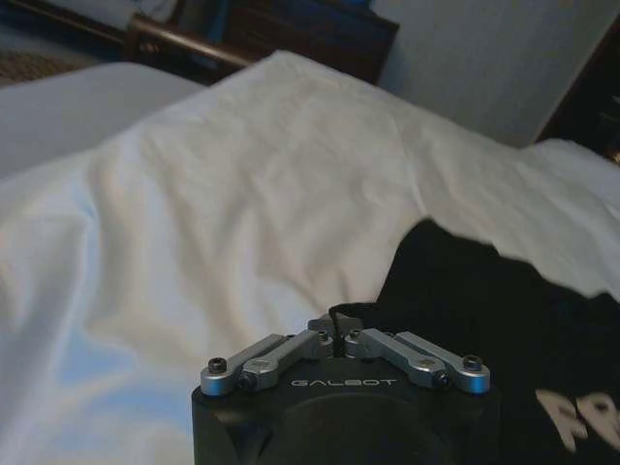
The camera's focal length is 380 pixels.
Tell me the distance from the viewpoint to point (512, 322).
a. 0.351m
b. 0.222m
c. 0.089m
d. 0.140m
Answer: a
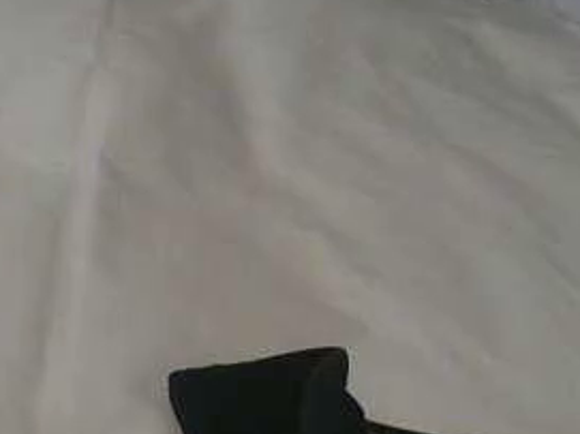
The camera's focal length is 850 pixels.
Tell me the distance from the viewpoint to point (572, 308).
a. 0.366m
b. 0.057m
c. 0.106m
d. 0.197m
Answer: a
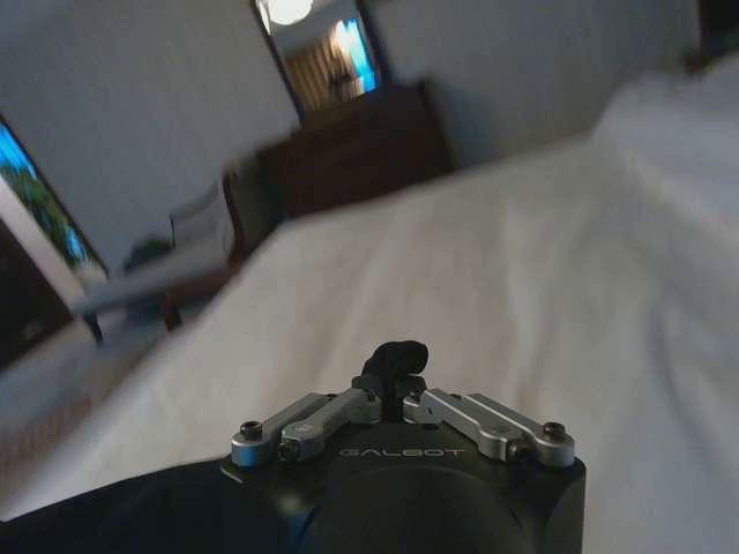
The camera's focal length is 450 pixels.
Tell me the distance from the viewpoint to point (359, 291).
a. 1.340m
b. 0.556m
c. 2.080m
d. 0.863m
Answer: d
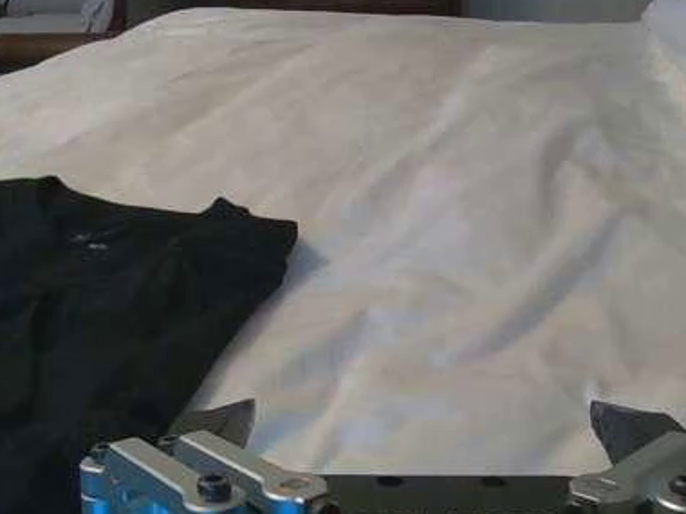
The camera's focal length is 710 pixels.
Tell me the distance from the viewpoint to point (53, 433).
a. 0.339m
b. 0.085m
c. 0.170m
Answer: a
